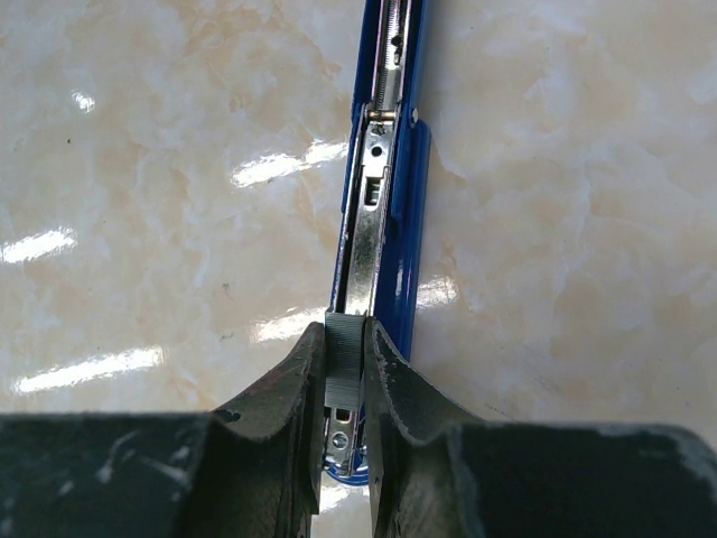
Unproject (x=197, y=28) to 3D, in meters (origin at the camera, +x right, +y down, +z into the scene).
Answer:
(-0.084, -0.128, 0.228)

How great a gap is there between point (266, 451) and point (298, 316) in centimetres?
15.7

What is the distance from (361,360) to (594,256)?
3.89 inches

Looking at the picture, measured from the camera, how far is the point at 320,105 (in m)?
0.20

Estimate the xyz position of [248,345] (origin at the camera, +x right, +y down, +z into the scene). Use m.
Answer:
(-0.051, 0.034, 0.202)

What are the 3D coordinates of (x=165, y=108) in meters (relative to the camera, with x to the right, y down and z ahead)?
(-0.101, -0.086, 0.228)

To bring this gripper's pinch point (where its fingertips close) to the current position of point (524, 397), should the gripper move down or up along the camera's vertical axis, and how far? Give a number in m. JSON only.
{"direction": "down", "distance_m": 0.028}

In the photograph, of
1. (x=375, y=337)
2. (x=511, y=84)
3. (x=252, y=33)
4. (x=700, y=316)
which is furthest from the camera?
(x=252, y=33)

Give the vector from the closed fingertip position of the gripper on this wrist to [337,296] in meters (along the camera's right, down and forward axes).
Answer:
(-0.004, -0.012, 0.010)

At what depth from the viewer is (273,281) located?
0.663 ft

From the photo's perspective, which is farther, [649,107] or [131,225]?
[131,225]

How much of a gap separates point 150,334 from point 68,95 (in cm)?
14.8

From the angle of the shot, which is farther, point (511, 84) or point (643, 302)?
point (511, 84)

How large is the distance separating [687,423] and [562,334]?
50 mm

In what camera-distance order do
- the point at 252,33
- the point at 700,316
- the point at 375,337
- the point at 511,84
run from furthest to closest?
the point at 252,33 → the point at 511,84 → the point at 700,316 → the point at 375,337

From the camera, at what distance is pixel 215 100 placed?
22.0 cm

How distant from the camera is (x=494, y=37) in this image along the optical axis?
18.5cm

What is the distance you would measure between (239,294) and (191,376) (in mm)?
46

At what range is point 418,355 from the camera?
18.1 centimetres

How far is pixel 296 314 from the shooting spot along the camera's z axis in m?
0.20

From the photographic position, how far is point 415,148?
176 mm

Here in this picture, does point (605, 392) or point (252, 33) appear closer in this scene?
point (605, 392)

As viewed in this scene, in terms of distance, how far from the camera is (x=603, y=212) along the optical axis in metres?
0.17

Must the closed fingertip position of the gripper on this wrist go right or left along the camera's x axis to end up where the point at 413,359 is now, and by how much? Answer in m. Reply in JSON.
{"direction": "right", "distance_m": 0.027}

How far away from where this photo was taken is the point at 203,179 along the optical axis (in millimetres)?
218

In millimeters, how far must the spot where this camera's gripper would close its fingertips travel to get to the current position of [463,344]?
55

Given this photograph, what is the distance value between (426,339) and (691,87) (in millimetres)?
139
